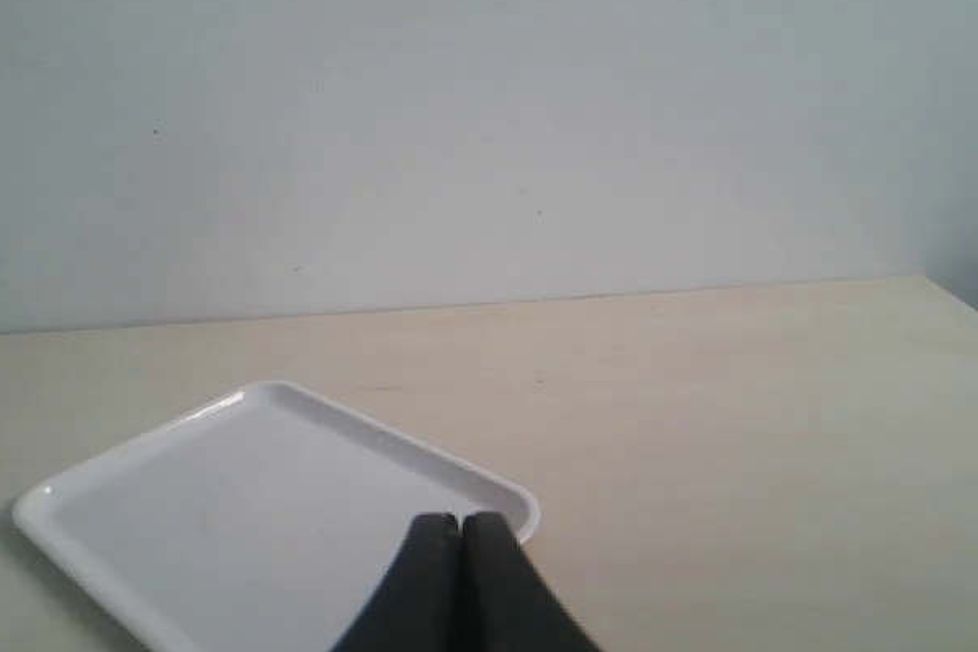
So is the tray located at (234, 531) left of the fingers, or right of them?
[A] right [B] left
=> [B] left
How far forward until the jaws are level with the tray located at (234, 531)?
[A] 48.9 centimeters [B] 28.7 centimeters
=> [B] 28.7 centimeters
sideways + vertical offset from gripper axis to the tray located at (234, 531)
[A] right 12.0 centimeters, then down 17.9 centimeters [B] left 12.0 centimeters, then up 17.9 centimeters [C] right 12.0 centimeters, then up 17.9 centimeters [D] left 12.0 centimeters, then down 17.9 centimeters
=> [D] left 12.0 centimeters, then down 17.9 centimeters
